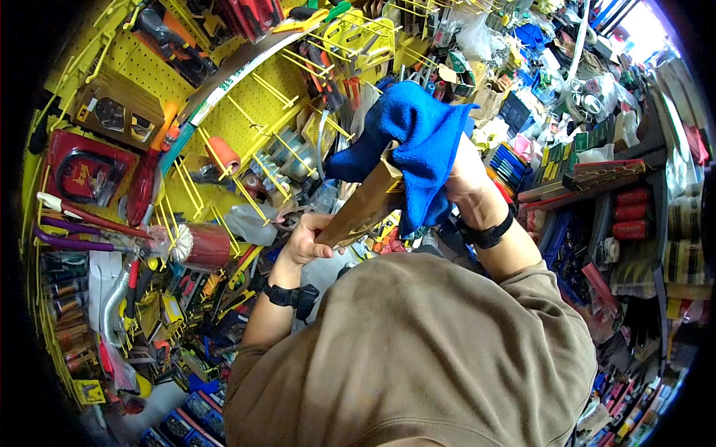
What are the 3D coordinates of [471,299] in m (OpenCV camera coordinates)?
(0.128, 0.100, 0.260)

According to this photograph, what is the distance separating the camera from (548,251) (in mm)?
706

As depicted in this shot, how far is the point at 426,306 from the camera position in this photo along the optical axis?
273 millimetres

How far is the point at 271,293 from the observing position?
38.0 centimetres

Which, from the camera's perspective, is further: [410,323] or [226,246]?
[226,246]

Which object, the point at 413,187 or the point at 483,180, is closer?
the point at 413,187

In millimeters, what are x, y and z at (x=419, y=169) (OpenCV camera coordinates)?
(44, -46, 200)

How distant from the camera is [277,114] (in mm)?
771

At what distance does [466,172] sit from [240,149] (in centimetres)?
84.6

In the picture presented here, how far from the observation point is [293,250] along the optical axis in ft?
1.18

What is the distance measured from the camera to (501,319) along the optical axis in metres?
0.20

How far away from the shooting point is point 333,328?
28.1 centimetres

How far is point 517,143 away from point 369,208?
1.82m

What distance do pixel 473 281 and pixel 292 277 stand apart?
30.6 cm

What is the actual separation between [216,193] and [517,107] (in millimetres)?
2133

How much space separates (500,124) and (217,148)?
1.98 m

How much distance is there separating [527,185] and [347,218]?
1432 millimetres

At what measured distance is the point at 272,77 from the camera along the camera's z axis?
0.60 m

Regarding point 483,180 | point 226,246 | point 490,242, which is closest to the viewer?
point 483,180

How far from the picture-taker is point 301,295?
39.6cm

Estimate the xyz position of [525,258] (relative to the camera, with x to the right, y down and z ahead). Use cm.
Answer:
(25.4, 6.3, 31.1)

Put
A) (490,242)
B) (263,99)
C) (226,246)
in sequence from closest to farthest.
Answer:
(490,242) → (226,246) → (263,99)
